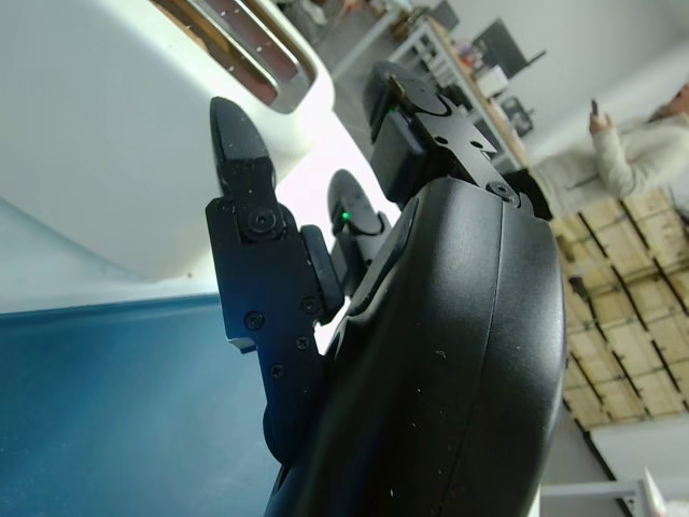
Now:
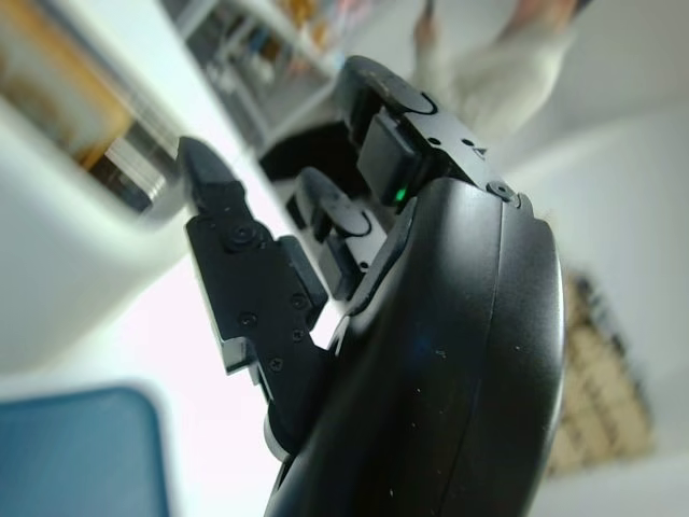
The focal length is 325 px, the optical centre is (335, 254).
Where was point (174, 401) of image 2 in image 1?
hidden
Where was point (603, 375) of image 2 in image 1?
out of view
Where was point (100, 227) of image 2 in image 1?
[243, 106]
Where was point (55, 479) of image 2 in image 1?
[202, 371]
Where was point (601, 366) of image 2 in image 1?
out of view
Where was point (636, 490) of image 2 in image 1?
out of view
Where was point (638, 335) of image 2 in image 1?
out of view
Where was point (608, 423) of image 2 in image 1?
out of view
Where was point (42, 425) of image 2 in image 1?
[187, 325]
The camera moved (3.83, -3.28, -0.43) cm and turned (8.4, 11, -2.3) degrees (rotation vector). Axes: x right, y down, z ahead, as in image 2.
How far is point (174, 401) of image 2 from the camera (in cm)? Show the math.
Match in image 1: hidden, so can't triangulate
Depth ≈ 29.6 cm
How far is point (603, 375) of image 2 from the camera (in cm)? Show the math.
Match in image 1: out of view, so can't triangulate
Depth ≈ 272.6 cm
